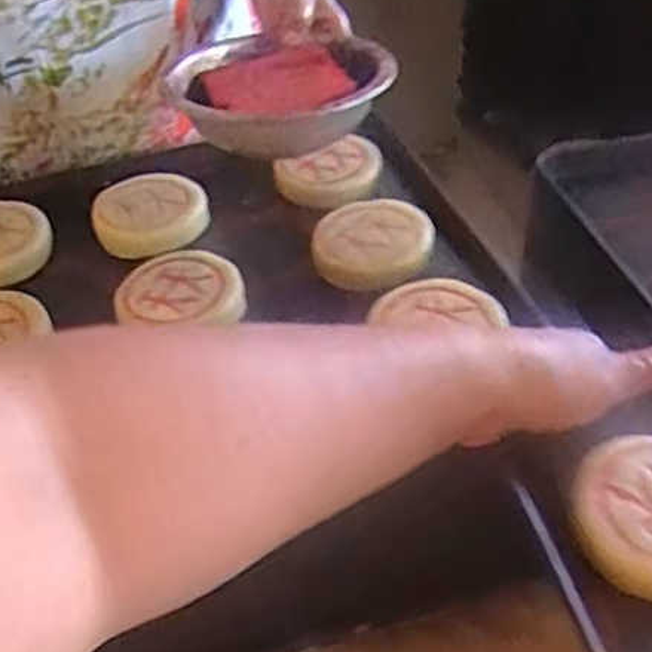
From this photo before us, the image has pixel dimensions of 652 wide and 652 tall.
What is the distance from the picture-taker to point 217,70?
2.499ft

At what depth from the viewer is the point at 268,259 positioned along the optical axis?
0.78m

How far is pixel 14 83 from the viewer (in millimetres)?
803

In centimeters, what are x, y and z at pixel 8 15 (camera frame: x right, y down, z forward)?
(-27.7, -27.1, 78.2)

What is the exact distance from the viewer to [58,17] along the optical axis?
795 mm

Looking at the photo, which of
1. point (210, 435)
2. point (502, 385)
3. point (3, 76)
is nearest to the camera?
point (210, 435)

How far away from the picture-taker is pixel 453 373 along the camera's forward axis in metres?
0.40

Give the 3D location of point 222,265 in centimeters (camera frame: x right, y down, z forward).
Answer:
(-8.3, -4.9, 70.5)

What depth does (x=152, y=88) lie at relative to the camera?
0.85m

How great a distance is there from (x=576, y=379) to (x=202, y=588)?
0.21 meters

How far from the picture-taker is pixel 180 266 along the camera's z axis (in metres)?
0.71

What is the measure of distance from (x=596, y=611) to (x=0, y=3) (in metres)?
0.68

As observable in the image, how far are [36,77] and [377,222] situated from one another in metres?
0.35

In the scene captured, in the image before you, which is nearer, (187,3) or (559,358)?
(559,358)

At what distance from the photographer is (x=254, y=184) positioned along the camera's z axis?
807mm

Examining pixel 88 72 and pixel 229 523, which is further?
pixel 88 72

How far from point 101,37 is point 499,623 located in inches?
24.73

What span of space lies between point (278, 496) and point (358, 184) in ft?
1.72

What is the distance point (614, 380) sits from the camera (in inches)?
17.69

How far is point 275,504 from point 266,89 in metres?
0.45

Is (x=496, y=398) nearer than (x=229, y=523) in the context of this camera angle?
No

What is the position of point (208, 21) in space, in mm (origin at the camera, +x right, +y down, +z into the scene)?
(-118, -307, 899)

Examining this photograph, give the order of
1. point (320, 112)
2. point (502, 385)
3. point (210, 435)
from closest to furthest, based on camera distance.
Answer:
1. point (210, 435)
2. point (502, 385)
3. point (320, 112)
